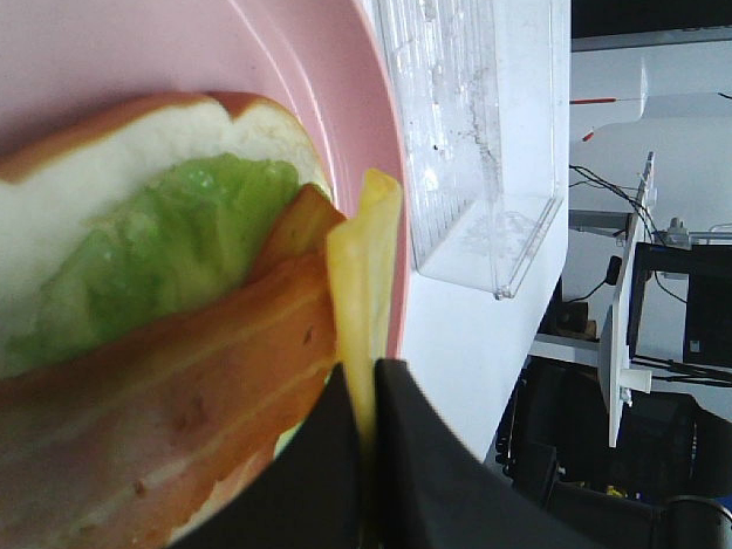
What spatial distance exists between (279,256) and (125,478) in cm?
6.0

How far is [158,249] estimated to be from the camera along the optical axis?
117mm

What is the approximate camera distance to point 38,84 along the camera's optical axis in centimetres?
11.7

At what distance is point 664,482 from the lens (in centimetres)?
199.1

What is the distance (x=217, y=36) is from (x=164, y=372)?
9.1 cm

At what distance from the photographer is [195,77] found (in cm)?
15.1

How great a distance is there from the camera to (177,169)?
12.4cm

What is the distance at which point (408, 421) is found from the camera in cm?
9.2

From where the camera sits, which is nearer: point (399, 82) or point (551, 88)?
point (399, 82)

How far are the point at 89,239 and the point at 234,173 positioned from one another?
0.125 ft

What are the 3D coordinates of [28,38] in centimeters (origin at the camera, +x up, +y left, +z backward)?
(4.7, 6.7, -11.4)

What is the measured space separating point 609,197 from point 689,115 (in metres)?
0.74

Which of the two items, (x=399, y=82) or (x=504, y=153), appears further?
(x=504, y=153)

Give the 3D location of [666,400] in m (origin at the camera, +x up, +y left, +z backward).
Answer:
(-0.446, -1.066, -2.086)

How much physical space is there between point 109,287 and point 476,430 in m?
0.38

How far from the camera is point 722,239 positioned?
3156 millimetres

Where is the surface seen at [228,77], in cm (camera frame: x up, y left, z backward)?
(5.5, 3.8, -16.1)

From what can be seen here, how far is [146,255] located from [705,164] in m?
3.63

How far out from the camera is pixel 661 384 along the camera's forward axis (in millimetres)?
2212

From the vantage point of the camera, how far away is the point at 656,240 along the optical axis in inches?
106.58

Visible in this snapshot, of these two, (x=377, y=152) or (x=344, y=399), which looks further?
(x=377, y=152)

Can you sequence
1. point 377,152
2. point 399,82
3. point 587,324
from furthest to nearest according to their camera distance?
point 587,324 > point 399,82 > point 377,152

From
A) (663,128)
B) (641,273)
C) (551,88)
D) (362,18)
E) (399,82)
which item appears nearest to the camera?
(362,18)
